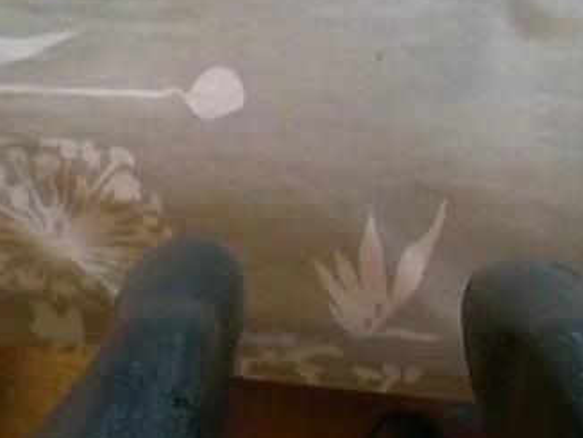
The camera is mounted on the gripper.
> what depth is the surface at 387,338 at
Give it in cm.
Approx. 28.6 centimetres
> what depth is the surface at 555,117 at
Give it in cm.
Approx. 25.5 centimetres
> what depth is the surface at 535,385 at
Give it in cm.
Approx. 7.5 centimetres
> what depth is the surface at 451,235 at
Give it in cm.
Approx. 26.1 centimetres
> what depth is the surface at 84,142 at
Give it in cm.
Approx. 27.5 centimetres
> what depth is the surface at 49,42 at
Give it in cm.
Approx. 28.0 centimetres
